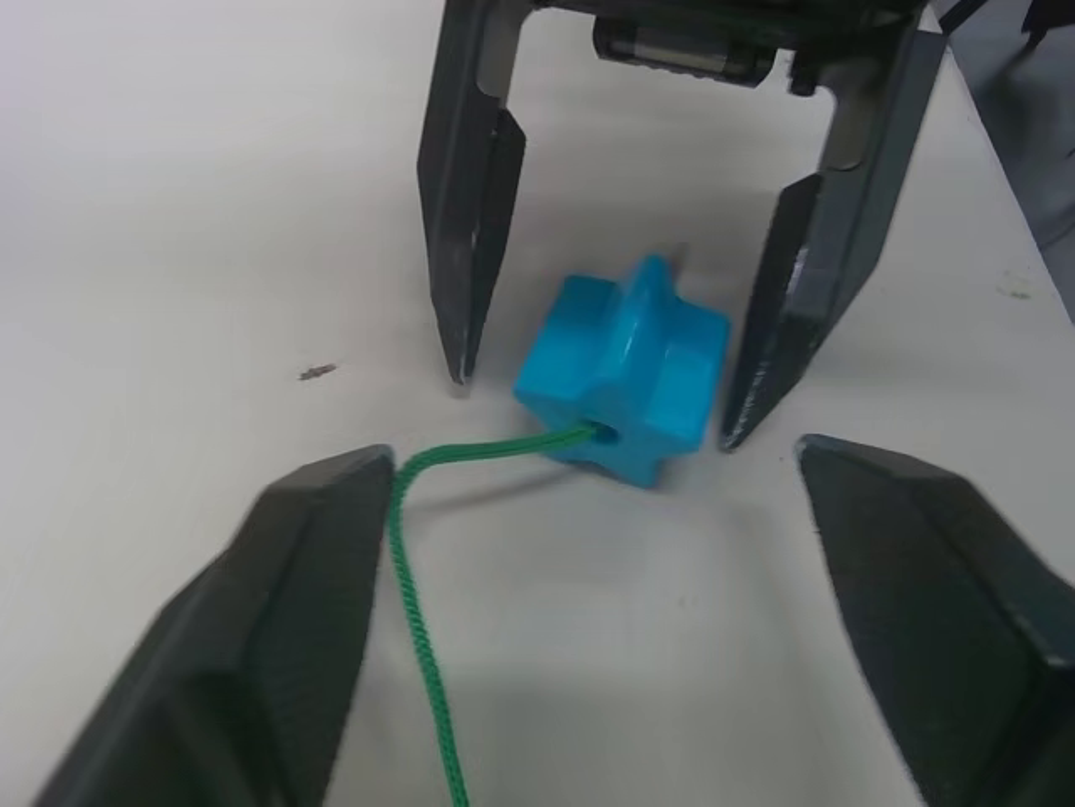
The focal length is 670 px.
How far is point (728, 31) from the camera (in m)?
0.116
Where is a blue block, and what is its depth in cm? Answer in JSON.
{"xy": [625, 360], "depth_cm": 10.1}
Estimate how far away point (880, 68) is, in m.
0.105
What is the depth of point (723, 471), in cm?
12.1
